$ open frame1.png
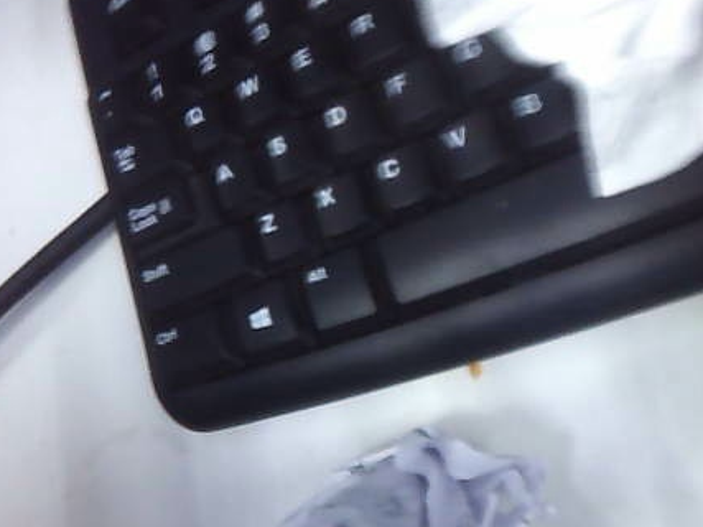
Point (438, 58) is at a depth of 7 in.
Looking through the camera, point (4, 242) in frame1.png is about 11 in away.
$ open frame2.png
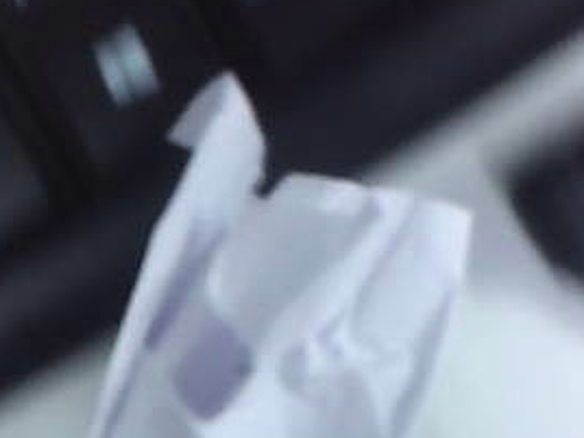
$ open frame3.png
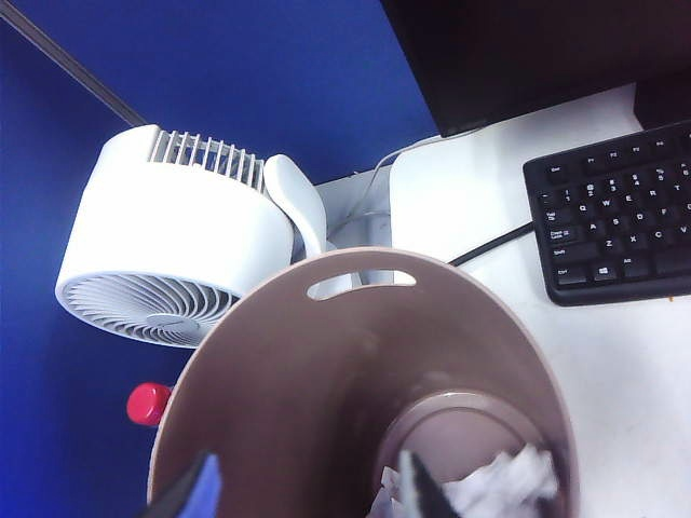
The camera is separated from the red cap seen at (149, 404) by 15 in.
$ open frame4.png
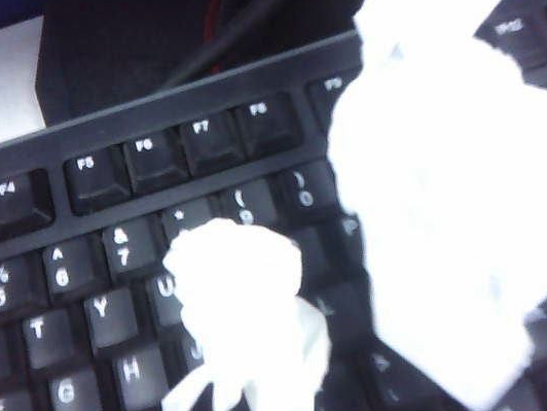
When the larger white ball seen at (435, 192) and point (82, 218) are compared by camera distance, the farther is point (82, 218).
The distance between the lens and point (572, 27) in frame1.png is 5 in.
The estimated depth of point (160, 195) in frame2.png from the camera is 4 in.
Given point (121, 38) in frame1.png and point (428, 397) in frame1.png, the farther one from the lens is point (121, 38) in frame1.png.
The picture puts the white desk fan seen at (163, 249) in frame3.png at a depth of 15 in.
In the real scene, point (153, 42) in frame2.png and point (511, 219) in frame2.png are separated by 2 in, point to point.
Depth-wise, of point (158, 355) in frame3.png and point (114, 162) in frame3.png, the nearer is point (114, 162) in frame3.png.
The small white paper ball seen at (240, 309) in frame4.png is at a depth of 4 in.
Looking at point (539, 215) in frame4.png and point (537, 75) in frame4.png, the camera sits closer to point (539, 215) in frame4.png.
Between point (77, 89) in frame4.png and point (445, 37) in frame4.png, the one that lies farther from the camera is point (77, 89) in frame4.png.
